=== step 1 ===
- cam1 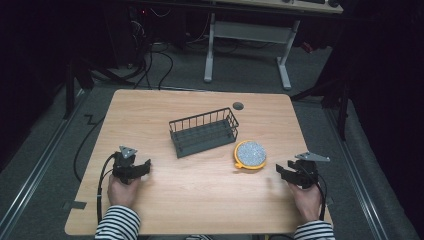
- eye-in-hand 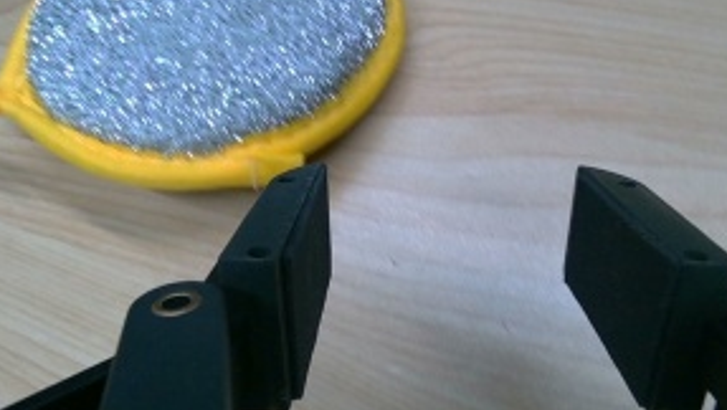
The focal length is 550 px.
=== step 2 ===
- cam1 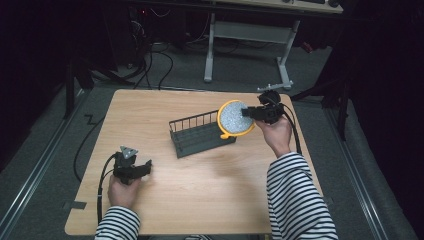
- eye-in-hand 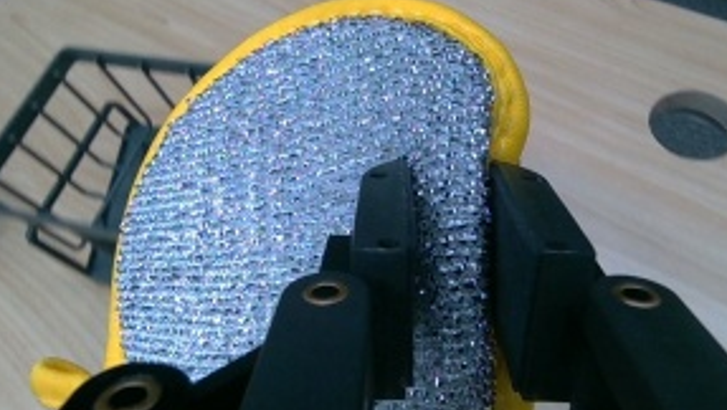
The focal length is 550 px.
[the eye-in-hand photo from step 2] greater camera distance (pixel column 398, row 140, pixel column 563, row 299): pixel column 398, row 140
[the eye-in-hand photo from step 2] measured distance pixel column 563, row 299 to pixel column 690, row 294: 23.4 centimeters
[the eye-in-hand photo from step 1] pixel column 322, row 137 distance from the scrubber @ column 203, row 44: 4.4 centimeters
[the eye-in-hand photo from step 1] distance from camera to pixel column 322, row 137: 15.3 centimeters
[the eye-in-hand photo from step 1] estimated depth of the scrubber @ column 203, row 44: 15.8 centimeters
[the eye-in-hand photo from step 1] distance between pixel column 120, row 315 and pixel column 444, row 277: 8.8 centimeters
